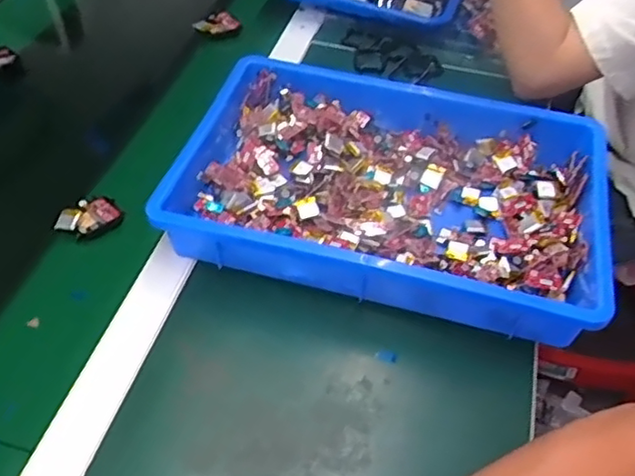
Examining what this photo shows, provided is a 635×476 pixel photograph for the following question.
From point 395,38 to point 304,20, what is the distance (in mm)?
125

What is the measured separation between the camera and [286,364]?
19.69 inches

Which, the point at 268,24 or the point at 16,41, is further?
the point at 16,41

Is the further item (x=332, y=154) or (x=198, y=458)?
(x=332, y=154)

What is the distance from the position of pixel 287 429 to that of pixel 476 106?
36.6 centimetres

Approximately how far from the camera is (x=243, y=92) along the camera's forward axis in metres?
0.681

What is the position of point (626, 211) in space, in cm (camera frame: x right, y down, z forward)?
(42.9, -3.7, 87.0)

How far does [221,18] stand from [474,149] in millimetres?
377

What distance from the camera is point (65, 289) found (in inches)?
21.46

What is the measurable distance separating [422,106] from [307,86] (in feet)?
0.392

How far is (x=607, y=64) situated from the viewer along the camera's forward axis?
0.660 metres

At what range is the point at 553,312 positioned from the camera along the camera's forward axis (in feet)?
1.506

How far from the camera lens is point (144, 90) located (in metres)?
1.392

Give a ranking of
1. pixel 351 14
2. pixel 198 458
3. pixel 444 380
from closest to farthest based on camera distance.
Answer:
1. pixel 198 458
2. pixel 444 380
3. pixel 351 14

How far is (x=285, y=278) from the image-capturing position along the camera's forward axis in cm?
53.4

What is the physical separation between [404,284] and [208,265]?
17.5 centimetres

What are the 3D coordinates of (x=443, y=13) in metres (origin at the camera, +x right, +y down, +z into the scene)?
(0.163, -0.290, 0.808)

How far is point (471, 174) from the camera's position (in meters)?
0.627

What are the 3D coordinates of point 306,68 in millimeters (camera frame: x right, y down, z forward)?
(-11, -174, 643)

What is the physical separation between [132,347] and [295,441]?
5.97 inches

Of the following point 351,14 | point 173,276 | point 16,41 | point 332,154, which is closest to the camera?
point 173,276

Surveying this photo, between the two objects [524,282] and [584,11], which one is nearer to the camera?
[524,282]

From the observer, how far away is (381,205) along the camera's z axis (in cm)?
57.5
